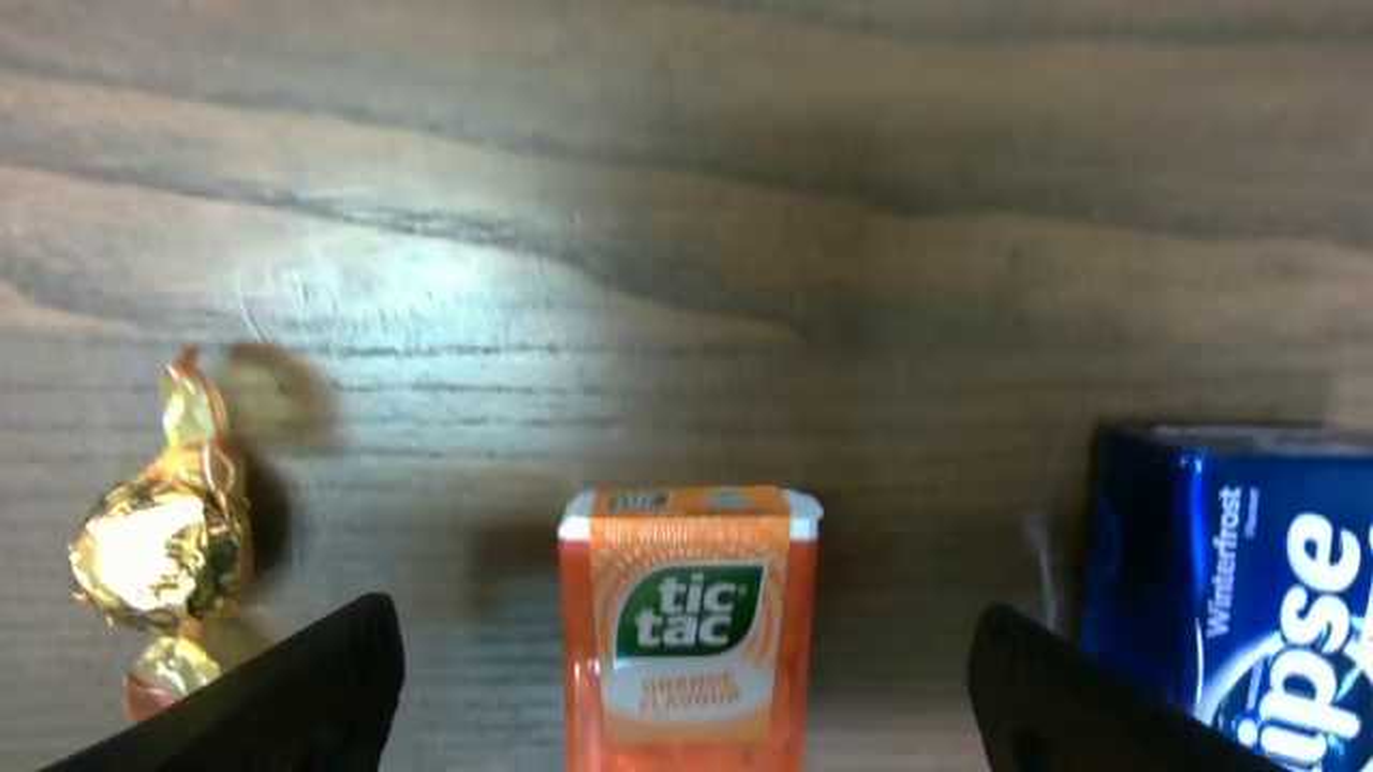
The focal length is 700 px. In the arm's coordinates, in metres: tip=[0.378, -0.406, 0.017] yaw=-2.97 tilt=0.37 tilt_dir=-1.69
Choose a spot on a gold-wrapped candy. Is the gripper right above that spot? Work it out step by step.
Gold-wrapped candy: at (159, 545)
Going straight down, the gripper lands at: (659, 569)
Offset right in the image ≈ -0.075 m
Offset up in the image ≈ 0.010 m
Image right, in the arm's axes = (cos(yaw), sin(yaw)) = (cos(-2.97), sin(-2.97)) = (-0.985, -0.171)
Image up, in the arm's axes = (-sin(yaw), cos(yaw)) = (0.171, -0.985)
Move = offset right × image right + offset up × image up = -0.075 × (-0.985, -0.171) + 0.010 × (0.171, -0.985) = (0.076, 0.003) m
New position = tip + move = (0.378, -0.406) + (0.076, 0.003) = (0.454, -0.403) m
Length of the move = √(0.076² + 0.003²) = 0.076 m
Lined up (within 0.02 m)? 0.076 ≥ 0.02, so no
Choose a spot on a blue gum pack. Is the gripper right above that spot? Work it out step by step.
Blue gum pack: at (1232, 590)
Going straight down, the gripper lands at: (659, 569)
Offset right in the image ≈ 0.081 m
Offset up in the image ≈ 0.009 m, after correcting for the viewing angle (in raw pixels, the point is below the landing spot)
Image right, in the arm's axes = (cos(yaw), sin(yaw)) = (cos(-2.97), sin(-2.97)) = (-0.985, -0.171)
Image up, in the arm's axes = (-sin(yaw), cos(yaw)) = (0.171, -0.985)
Move = offset right × image right + offset up × image up = 0.081 × (-0.985, -0.171) + 0.009 × (0.171, -0.985) = (-0.078, -0.023) m
New position = tip + move = (0.378, -0.406) + (-0.078, -0.023) = (0.300, -0.429) m
Length of the move = √((-0.078)² + (-0.023)²) = 0.081 m
Lined up (within 0.02 m)? 0.081 ≥ 0.02, so no
